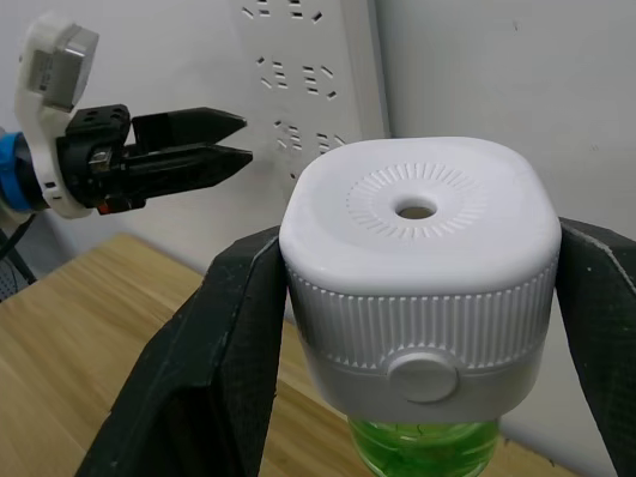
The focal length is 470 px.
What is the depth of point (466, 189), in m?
0.102
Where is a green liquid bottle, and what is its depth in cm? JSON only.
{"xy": [419, 451], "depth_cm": 10.0}
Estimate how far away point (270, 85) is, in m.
0.282
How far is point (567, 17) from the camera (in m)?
0.201
